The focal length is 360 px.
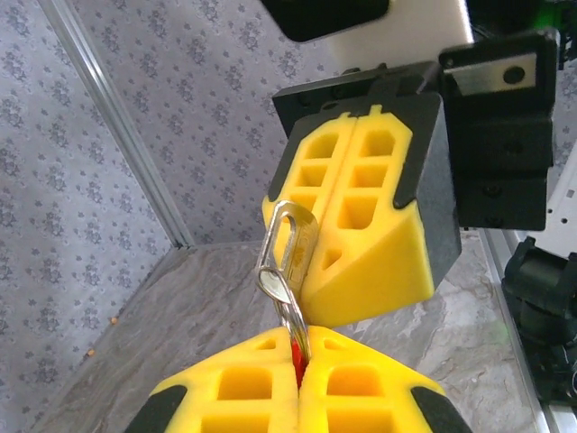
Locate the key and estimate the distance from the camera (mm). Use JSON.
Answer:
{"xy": [295, 236], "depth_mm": 98}

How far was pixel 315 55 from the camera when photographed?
646 millimetres

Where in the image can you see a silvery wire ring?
(288, 311)

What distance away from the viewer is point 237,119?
29.66 inches

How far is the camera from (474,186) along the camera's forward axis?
133 mm

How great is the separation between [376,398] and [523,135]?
101mm

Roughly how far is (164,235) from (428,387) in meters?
0.956

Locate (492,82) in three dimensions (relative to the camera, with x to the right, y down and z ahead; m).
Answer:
(0.066, -0.044, 0.115)

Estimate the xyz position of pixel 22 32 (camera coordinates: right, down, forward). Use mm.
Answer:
(-490, -334, 634)

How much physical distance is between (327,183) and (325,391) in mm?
61

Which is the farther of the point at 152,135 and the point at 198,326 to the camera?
the point at 152,135

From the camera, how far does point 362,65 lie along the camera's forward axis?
138 millimetres

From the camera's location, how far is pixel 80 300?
69.4 centimetres

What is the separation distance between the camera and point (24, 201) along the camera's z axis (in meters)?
0.613

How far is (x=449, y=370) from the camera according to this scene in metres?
0.466

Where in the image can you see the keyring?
[297,358]

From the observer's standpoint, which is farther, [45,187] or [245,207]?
[245,207]

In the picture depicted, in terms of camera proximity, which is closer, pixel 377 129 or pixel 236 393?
pixel 236 393

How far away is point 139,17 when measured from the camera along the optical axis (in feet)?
2.220

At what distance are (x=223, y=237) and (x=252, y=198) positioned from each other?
0.169m
